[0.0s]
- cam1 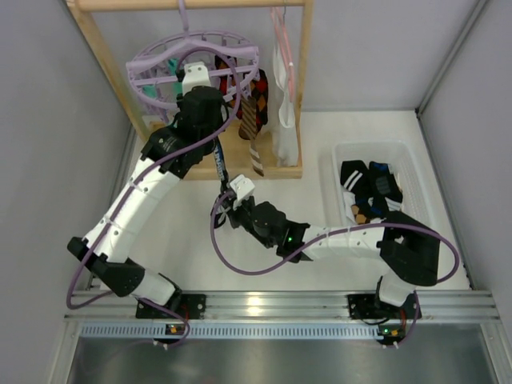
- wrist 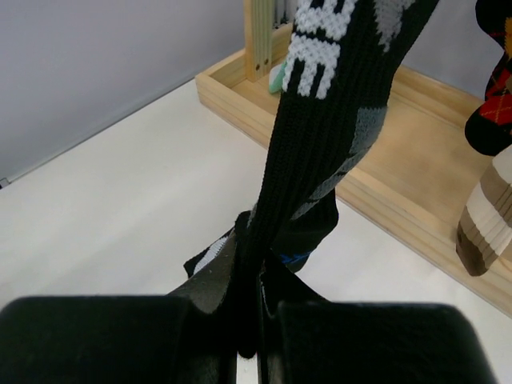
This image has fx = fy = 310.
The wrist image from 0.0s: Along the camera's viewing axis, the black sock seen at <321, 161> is three inches out.
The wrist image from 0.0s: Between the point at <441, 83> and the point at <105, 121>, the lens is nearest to the point at <441, 83>.
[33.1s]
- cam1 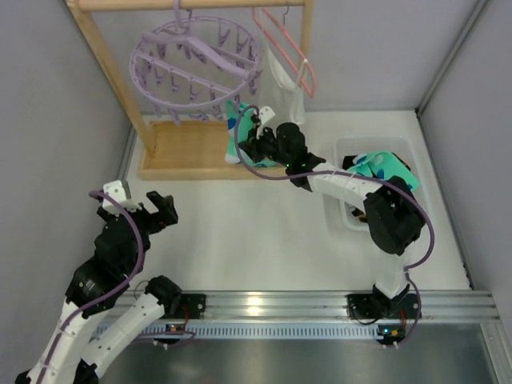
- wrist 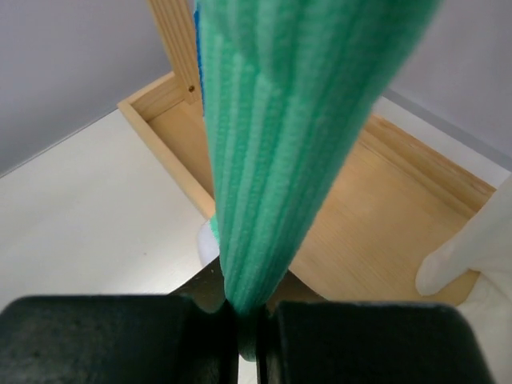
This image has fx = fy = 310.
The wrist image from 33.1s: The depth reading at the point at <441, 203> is fourteen inches.
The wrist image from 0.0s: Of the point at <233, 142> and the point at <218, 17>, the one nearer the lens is the point at <233, 142>.
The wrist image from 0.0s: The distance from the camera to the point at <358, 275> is thirteen inches.
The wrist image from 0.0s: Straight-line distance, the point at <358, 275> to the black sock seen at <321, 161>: eleven inches.
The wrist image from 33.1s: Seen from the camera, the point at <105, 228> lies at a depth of sixteen inches.
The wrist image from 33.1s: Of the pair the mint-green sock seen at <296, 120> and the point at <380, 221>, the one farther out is the point at <380, 221>.
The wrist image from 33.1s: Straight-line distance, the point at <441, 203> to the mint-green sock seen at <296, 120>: fifteen inches.
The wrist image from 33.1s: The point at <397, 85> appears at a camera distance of nineteen inches.
